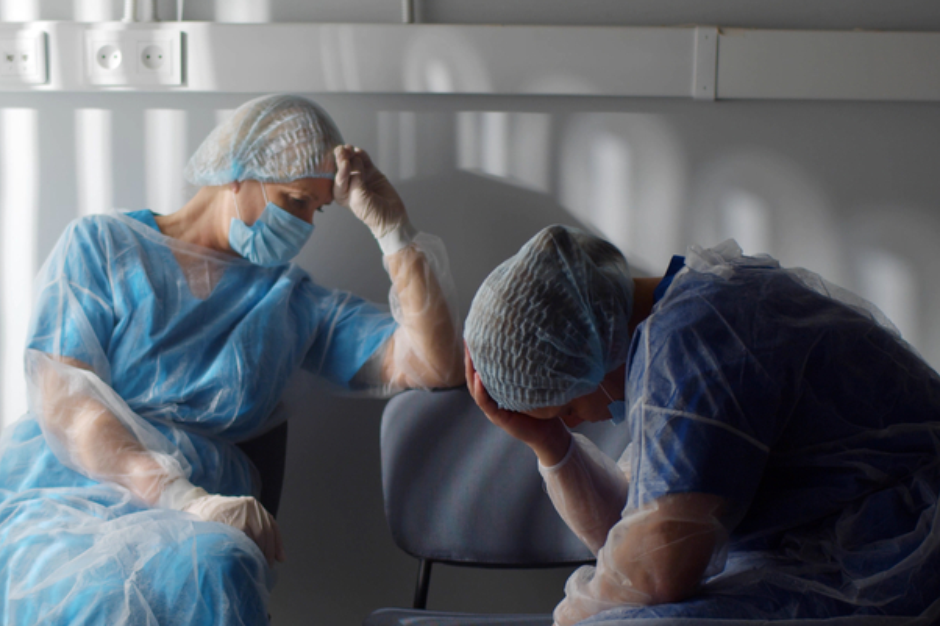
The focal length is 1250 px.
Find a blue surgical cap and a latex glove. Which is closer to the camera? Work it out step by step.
Blue surgical cap: at (551, 320), depth ≈ 172.4 cm
Latex glove: at (227, 514), depth ≈ 202.2 cm
Comparison: 172.4 < 202.2
Answer: blue surgical cap
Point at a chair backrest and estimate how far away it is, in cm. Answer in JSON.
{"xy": [470, 487], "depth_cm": 230.8}
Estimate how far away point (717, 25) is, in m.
2.51
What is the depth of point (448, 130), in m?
2.52
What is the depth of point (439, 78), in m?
2.49
